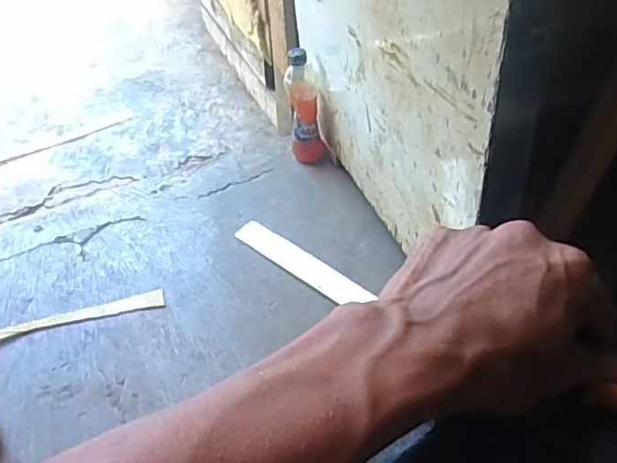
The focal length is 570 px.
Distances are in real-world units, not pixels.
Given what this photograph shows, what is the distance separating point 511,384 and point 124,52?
65.42 inches

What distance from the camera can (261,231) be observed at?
3.164ft

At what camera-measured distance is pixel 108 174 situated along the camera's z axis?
129.1 cm

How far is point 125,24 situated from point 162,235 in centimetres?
109.8

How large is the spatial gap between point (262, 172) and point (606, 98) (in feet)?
1.99

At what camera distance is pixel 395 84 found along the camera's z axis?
0.70m

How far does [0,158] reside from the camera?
132.9 cm

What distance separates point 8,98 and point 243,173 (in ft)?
2.81

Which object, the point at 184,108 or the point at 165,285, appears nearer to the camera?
the point at 165,285

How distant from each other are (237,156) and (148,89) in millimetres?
546

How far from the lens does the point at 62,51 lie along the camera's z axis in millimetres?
1694

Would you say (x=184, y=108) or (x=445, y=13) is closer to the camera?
(x=445, y=13)

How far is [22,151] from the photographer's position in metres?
1.34

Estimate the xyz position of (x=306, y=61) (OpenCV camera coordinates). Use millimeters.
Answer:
(-4, -289, 968)

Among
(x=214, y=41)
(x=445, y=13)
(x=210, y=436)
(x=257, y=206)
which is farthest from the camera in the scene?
(x=214, y=41)

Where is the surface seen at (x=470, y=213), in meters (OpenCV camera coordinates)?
(0.174, -0.019, 0.621)

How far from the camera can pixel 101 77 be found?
5.160 feet

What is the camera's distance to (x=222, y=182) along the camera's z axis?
106.1cm

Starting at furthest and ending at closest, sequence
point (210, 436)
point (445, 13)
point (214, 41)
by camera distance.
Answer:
point (214, 41)
point (445, 13)
point (210, 436)

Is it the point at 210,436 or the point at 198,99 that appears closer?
the point at 210,436

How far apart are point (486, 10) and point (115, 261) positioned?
698mm

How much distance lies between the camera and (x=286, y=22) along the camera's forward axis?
1.06m

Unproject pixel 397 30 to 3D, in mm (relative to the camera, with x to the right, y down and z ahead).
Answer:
(101, -228, 649)
